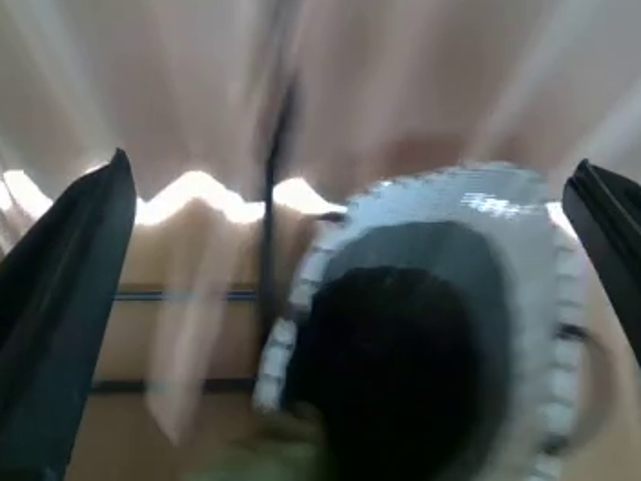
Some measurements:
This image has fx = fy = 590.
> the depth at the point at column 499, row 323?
839mm
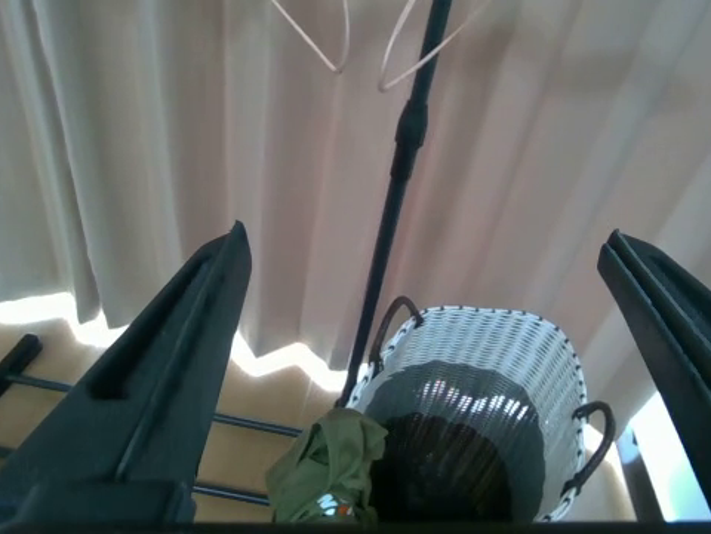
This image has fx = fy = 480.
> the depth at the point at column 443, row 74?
793mm
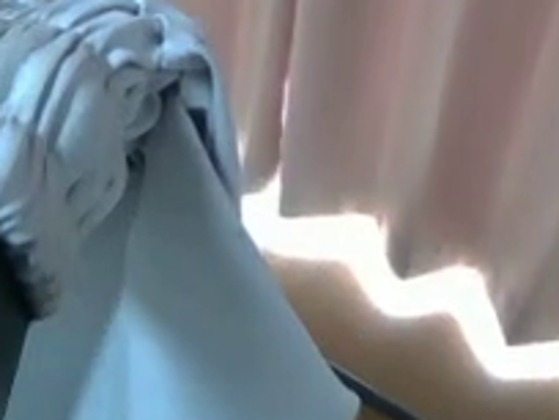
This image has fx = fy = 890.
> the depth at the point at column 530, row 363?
1163mm
